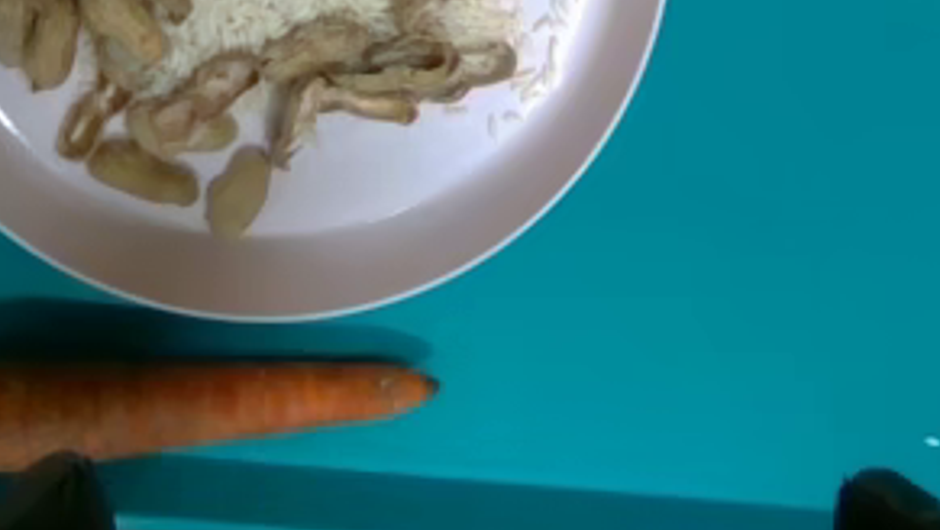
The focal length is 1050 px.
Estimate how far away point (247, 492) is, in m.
0.29
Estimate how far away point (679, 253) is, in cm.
29.7
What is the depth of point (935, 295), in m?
0.32
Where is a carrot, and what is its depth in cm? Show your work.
Pixel: (1, 415)
Endpoints: (173, 366), (175, 447)
Apparent span = √((175 − 173)² + (447 − 366)²) = 81 px
True span ≈ 2.0 cm
Depth = focal length × true span / apparent span = 1050 × 2.0 / 81 = 25.9 cm
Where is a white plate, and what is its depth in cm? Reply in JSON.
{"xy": [402, 201], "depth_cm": 27.5}
